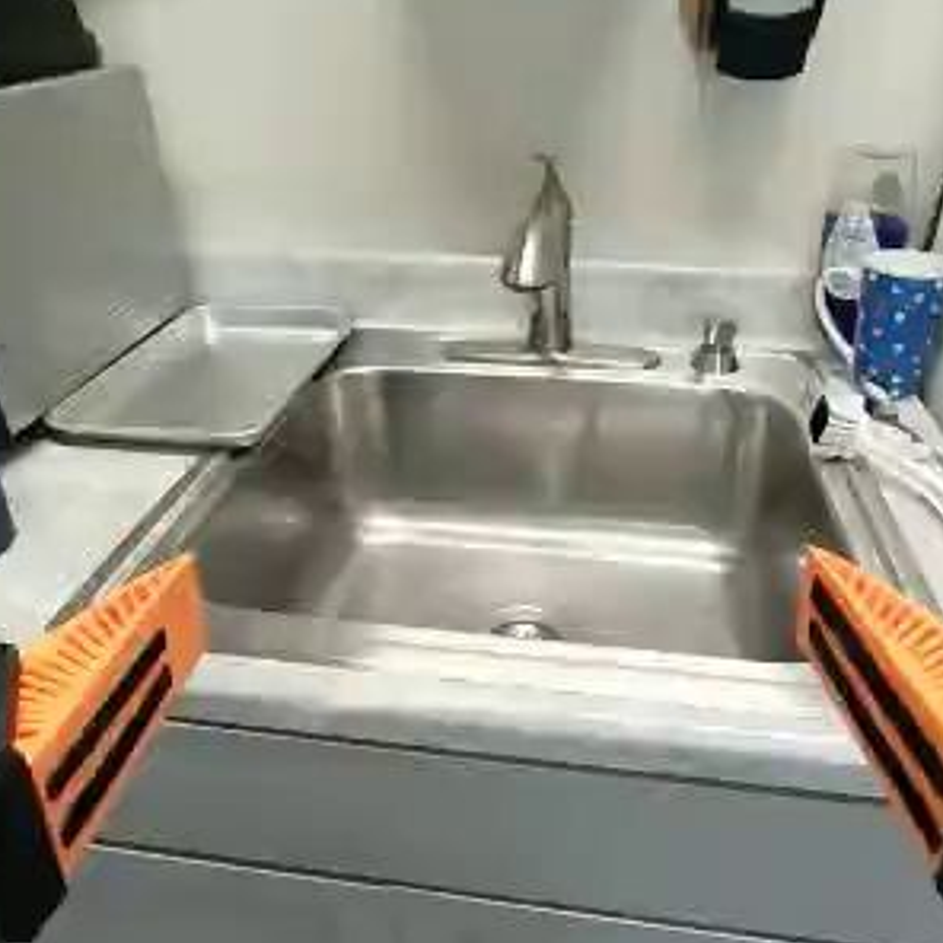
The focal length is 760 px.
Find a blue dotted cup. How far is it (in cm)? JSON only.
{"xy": [906, 288], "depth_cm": 75.6}
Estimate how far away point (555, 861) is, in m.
0.53
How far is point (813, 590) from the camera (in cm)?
17.2
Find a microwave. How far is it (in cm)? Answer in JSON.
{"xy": [1, 224], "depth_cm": 68.2}
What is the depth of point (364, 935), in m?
0.62
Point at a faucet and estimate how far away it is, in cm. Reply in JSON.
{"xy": [539, 250], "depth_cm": 67.5}
